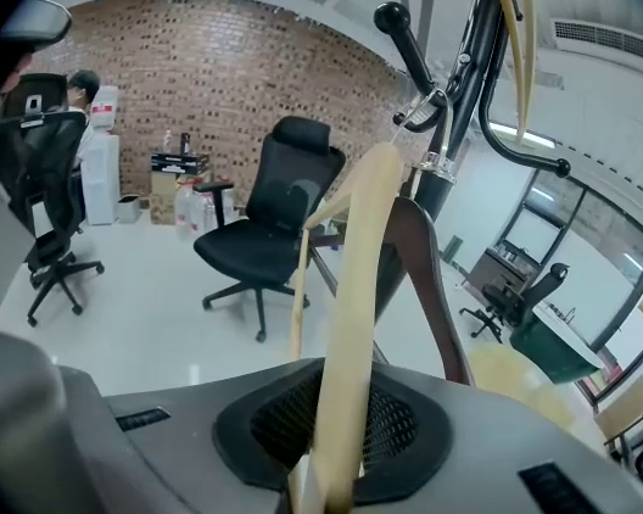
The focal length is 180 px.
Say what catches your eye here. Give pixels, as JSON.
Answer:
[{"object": "stand", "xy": [460, 102]}, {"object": "hanger", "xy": [357, 284]}]

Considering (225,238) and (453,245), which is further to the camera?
(453,245)

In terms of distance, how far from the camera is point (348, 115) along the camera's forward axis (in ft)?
9.047

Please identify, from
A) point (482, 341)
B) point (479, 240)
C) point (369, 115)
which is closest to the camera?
point (482, 341)

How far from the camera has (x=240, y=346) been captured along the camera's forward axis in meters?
1.237

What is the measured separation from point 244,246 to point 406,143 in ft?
13.086

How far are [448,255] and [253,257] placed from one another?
524.5 cm

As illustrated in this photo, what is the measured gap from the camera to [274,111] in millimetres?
2364

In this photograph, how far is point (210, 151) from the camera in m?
2.356

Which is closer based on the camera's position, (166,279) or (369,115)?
(166,279)

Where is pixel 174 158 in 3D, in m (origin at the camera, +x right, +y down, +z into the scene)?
(-1.733, -1.164, 1.777)

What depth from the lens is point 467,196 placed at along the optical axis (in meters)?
4.224

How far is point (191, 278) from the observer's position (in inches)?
64.87

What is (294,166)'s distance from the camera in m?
1.328

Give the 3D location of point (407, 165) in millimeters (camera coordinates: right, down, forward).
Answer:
(1924, -2128, 3797)

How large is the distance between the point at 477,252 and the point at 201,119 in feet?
20.701

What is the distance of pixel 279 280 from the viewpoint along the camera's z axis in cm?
110.9

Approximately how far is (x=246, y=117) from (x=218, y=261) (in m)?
2.413
